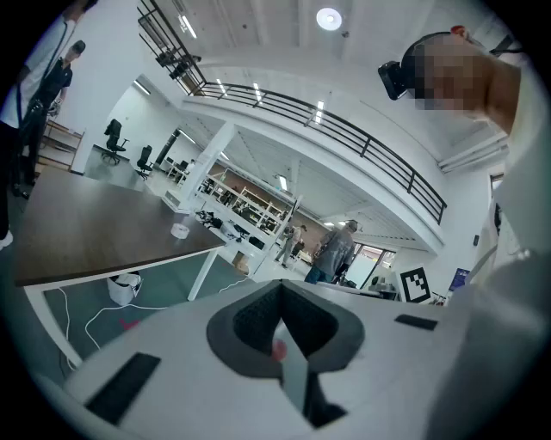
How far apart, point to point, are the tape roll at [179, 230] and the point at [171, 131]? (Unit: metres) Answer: roughly 6.287m
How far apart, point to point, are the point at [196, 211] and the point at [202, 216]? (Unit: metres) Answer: roughly 0.220m
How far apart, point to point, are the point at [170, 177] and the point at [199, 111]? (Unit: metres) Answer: roughly 4.093m
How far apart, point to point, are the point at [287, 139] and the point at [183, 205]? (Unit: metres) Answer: roughly 2.190m
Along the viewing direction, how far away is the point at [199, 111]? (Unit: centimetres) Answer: roughly 267.8cm
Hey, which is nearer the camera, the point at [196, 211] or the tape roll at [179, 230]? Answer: the tape roll at [179, 230]
